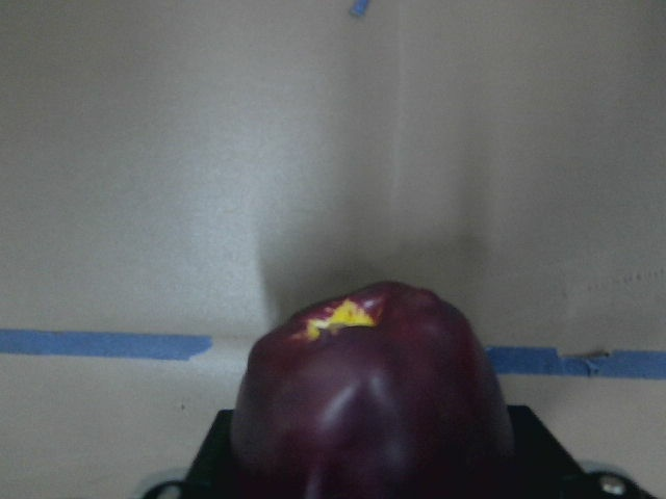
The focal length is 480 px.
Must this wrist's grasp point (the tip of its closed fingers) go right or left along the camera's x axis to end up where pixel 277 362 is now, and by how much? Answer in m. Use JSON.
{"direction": "left", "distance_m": 0.026}

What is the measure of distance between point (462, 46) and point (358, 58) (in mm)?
27

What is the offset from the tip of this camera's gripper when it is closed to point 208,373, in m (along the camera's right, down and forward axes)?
(-0.055, -0.015, 0.006)

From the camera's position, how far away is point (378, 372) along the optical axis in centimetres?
10.9

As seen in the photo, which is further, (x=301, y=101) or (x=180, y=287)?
(x=180, y=287)

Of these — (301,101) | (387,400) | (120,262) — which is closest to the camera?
(387,400)

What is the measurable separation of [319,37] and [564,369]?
0.12m

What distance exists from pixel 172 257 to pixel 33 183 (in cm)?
4.8

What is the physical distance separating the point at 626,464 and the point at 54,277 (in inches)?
7.83

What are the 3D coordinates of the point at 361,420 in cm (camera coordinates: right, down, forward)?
(0.6, 3.7, 10.6)

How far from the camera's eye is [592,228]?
0.440ft

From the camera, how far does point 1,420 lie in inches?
7.27

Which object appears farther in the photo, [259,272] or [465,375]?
[259,272]

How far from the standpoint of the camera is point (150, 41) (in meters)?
0.13

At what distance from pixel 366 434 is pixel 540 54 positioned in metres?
0.10

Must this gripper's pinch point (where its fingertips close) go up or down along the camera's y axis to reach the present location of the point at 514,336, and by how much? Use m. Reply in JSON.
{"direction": "up", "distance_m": 0.031}

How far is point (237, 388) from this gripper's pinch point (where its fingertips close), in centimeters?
4.7

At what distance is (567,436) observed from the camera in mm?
157

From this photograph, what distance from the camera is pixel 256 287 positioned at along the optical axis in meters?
0.15

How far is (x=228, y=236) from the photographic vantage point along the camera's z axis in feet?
0.48

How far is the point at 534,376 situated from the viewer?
0.497 ft

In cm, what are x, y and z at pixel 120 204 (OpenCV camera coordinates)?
(-6.6, -1.4, 14.9)

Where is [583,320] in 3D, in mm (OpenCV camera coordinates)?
(74, 21, 143)

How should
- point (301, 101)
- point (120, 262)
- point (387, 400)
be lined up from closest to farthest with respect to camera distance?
point (387, 400), point (301, 101), point (120, 262)

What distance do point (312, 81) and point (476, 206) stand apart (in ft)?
0.18

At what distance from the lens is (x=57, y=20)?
132 mm
